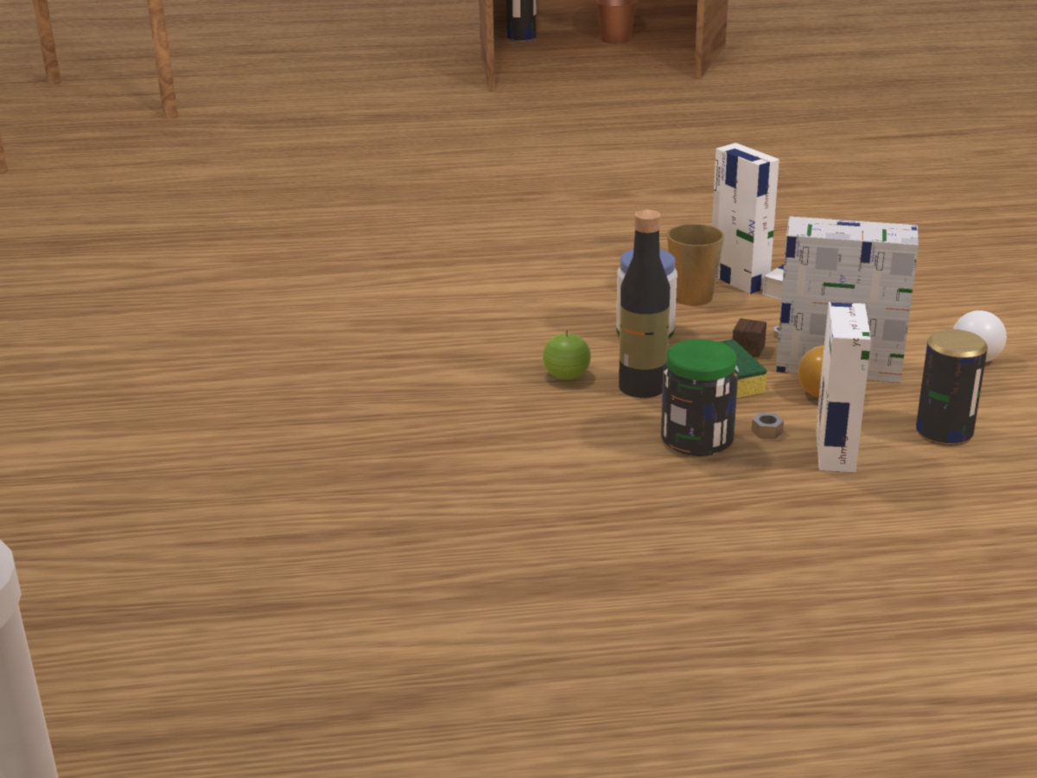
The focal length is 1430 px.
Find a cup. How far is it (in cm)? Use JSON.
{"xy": [695, 261], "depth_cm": 195.3}
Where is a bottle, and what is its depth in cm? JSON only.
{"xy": [644, 313], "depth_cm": 171.1}
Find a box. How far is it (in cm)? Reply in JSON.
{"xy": [842, 386], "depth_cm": 155.9}
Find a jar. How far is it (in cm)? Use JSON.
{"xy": [699, 397], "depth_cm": 160.1}
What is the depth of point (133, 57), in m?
3.145
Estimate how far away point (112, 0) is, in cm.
360.7
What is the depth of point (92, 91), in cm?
293.0
